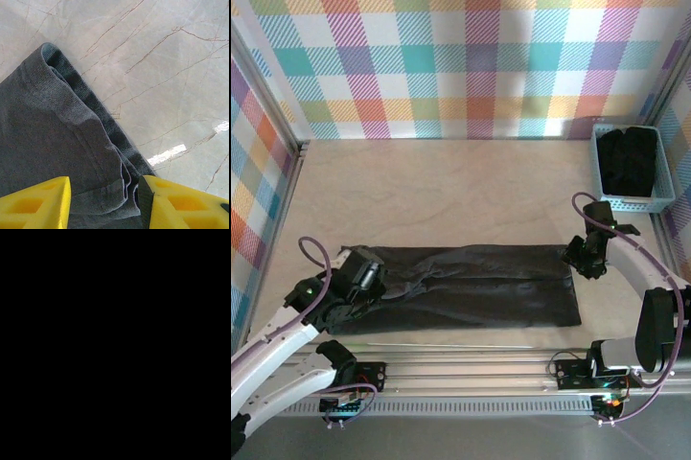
[request] how far from the t-shirt seen at [32, 134] are the gripper tips right now
A) 7 cm
B) 12 cm
C) 20 cm
D) 34 cm
[reply] A)
